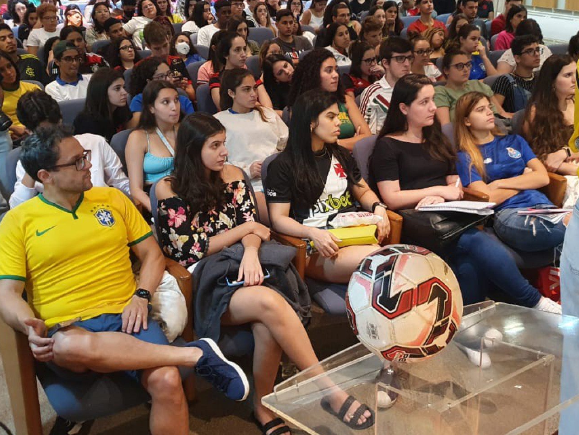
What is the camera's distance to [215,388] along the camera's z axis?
2.54 meters

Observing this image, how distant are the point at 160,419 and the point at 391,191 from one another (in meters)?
1.51

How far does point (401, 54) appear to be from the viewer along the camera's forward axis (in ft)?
13.6

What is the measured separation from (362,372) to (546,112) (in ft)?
8.20

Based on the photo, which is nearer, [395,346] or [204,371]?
[395,346]

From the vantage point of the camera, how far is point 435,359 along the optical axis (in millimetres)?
1485

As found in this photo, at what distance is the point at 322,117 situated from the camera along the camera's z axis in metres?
2.91

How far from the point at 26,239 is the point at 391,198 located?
1.61 meters

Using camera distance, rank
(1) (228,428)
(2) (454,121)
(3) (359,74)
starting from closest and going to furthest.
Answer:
1. (1) (228,428)
2. (2) (454,121)
3. (3) (359,74)

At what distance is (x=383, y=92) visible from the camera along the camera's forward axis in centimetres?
425

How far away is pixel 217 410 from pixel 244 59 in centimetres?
289

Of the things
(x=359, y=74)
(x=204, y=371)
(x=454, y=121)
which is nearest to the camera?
(x=204, y=371)

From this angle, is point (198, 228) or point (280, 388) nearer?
point (280, 388)

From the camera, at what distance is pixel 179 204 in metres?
2.70

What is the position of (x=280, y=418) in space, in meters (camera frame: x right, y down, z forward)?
(-0.04, 0.78, 2.59)

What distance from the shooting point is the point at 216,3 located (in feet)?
27.0

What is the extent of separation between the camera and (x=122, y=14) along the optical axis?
30.7ft

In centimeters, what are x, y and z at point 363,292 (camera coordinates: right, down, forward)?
(17, 17, 152)

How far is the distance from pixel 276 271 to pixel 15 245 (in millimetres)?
941

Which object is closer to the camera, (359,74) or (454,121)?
(454,121)

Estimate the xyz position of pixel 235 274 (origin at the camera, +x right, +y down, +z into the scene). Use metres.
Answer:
(-0.21, 0.22, 2.57)

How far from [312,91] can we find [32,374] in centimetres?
160

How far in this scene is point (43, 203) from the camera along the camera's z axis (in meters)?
2.35
